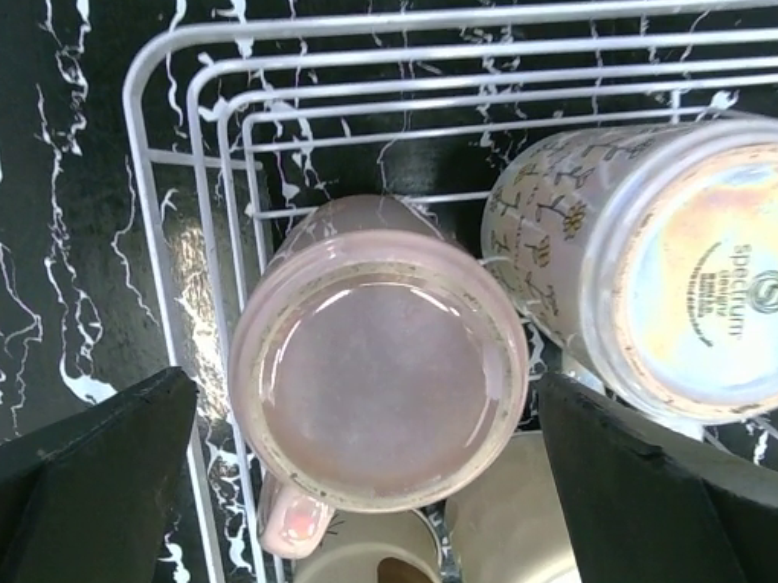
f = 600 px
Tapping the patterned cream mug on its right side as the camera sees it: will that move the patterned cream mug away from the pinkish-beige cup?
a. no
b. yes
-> a
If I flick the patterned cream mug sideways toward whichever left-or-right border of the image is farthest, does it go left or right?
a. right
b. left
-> b
